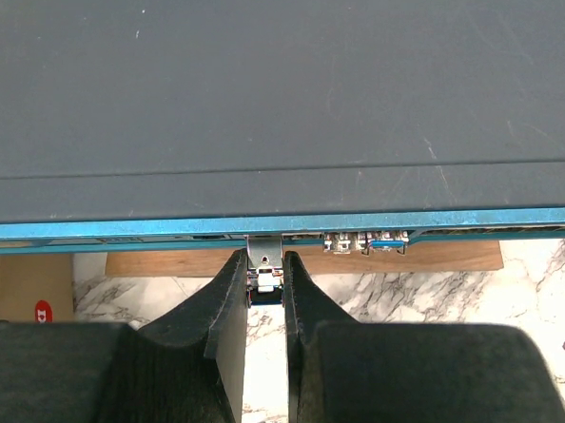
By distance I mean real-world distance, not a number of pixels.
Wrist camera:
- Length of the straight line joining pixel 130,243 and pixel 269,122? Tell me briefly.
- Around 3.0 in, point to point.
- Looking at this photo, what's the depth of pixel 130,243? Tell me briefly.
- About 5.9 in.
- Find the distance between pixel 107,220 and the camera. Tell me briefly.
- Its depth is about 4.7 in.
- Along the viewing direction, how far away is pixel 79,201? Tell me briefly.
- I'd estimate 4.7 in.
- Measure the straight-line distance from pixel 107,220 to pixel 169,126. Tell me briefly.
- ~1.5 in
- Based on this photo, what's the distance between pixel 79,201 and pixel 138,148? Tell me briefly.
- They're about 1.0 in apart.
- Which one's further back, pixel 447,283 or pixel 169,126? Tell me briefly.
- Pixel 447,283 lies farther out.
